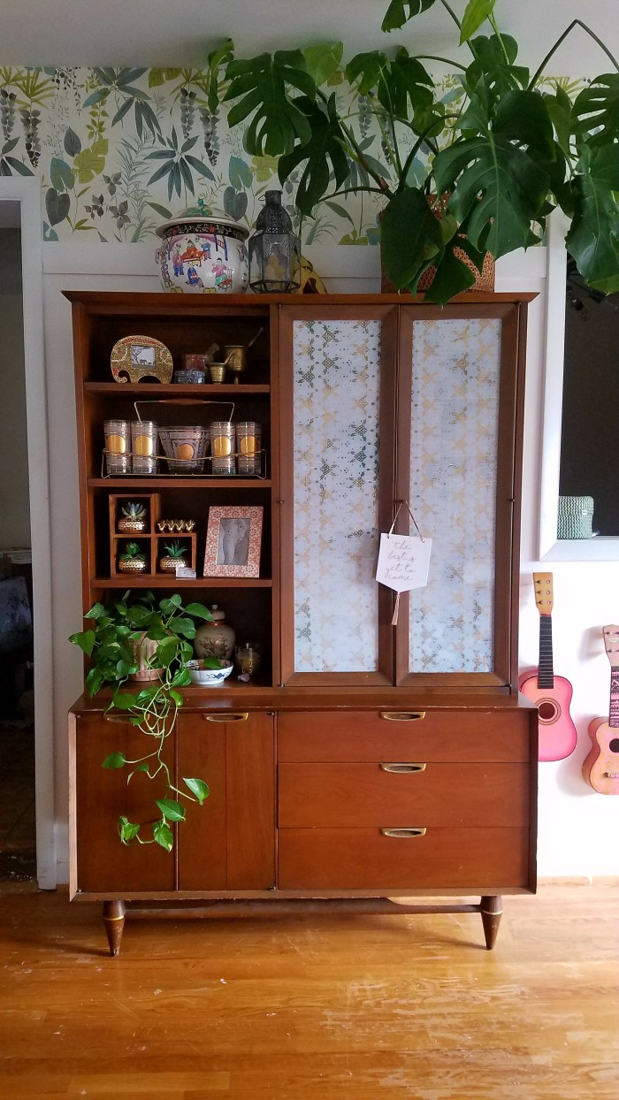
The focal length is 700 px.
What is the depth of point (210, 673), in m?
1.97
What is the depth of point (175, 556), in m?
1.99
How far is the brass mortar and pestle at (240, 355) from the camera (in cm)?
199.3
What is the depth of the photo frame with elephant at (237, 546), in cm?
201.0
